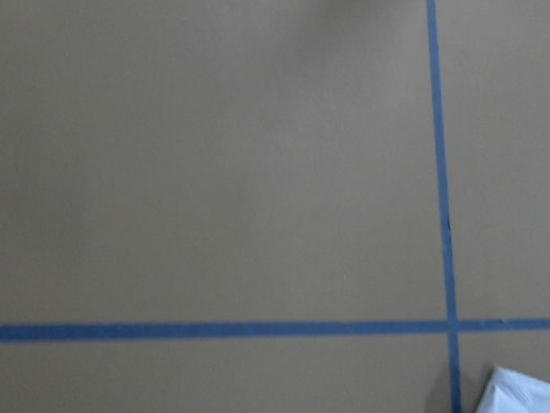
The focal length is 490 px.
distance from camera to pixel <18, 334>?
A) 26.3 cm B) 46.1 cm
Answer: A) 26.3 cm
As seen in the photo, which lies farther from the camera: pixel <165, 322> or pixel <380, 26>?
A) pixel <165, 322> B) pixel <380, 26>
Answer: B) pixel <380, 26>
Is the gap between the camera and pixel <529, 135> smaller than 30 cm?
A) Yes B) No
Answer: B) No
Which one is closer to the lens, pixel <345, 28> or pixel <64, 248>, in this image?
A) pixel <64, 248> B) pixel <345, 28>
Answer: A) pixel <64, 248>
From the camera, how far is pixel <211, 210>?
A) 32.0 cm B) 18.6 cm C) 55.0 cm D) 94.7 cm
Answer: A) 32.0 cm
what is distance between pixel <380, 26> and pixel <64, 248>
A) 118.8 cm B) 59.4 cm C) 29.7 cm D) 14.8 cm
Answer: C) 29.7 cm
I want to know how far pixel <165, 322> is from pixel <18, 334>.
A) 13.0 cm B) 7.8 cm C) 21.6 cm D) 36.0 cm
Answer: B) 7.8 cm
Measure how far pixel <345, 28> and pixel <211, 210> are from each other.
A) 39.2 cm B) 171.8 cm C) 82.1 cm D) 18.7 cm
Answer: D) 18.7 cm
